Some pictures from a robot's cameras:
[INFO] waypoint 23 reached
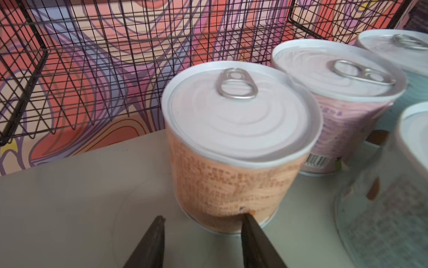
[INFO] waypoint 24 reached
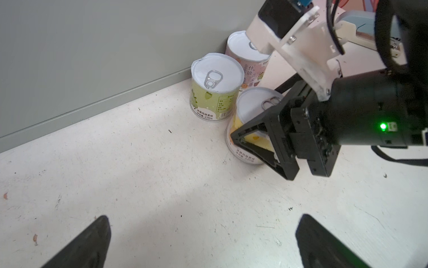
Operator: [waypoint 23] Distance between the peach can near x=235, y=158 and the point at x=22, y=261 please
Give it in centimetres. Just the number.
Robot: 12.1
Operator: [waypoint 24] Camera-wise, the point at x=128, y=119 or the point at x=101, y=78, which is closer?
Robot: point at x=101, y=78
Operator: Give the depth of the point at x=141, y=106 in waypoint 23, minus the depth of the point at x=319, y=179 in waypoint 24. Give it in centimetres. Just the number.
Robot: 9.1
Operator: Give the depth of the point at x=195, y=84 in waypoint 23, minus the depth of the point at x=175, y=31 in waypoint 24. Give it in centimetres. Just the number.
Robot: -14.7
